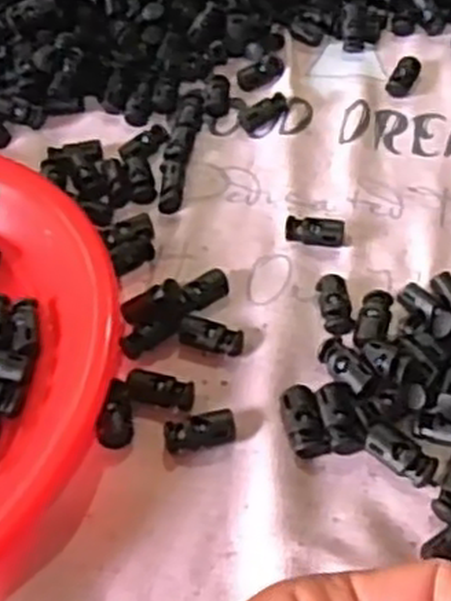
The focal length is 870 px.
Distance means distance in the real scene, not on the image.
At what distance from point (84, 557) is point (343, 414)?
0.108 metres

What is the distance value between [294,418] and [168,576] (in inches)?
2.89

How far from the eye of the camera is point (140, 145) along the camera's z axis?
0.451 m

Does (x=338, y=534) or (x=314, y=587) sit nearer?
(x=314, y=587)

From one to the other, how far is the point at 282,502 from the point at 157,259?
137 millimetres

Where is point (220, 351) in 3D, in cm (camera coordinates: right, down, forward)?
(-0.1, 2.1, 36.8)

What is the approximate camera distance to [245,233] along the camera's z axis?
1.354 feet

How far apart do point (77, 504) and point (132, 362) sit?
64mm

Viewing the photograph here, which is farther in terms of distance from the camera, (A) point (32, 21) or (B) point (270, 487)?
(A) point (32, 21)

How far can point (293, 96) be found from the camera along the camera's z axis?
18.34 inches

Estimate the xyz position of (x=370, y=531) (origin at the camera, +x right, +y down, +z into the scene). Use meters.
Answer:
(0.053, 0.083, 0.317)

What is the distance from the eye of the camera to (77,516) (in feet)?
1.093

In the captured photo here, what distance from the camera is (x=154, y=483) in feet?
1.115

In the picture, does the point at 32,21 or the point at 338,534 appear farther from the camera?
the point at 32,21

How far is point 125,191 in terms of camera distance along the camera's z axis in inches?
16.90

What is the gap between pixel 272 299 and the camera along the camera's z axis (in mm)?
384

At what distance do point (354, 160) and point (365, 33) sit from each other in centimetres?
11.1

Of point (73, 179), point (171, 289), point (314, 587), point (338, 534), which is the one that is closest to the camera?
point (314, 587)

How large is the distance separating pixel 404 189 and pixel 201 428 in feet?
0.530

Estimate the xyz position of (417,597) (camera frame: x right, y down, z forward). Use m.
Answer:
(0.050, 0.077, 0.229)

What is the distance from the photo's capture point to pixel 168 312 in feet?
1.232

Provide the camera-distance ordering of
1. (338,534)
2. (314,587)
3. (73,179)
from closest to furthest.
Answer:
(314,587) → (338,534) → (73,179)

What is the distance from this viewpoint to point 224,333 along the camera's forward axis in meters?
0.371
